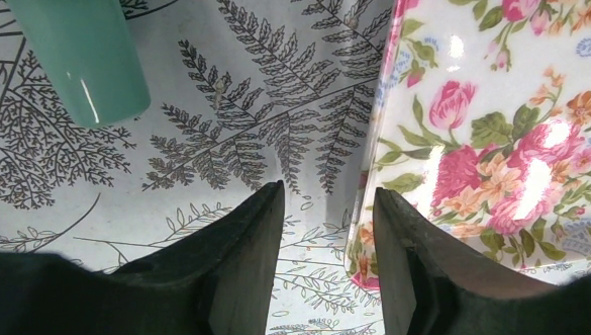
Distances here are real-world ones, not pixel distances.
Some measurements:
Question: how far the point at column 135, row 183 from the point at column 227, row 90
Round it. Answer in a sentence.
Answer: The actual distance between the point at column 135, row 183 and the point at column 227, row 90 is close to 5 centimetres.

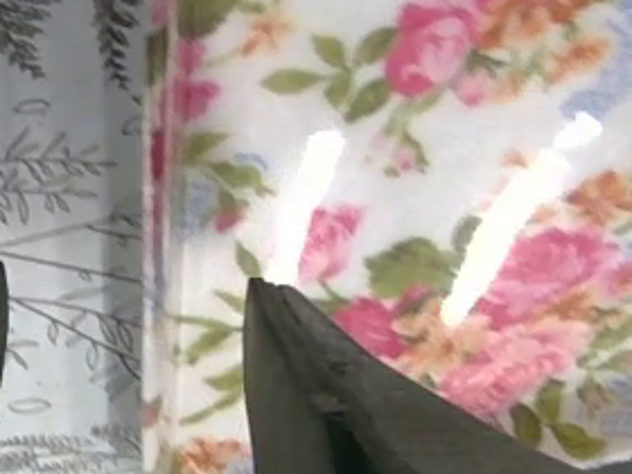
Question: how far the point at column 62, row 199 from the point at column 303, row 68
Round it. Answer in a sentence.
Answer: The actual distance between the point at column 62, row 199 and the point at column 303, row 68 is close to 4 centimetres.

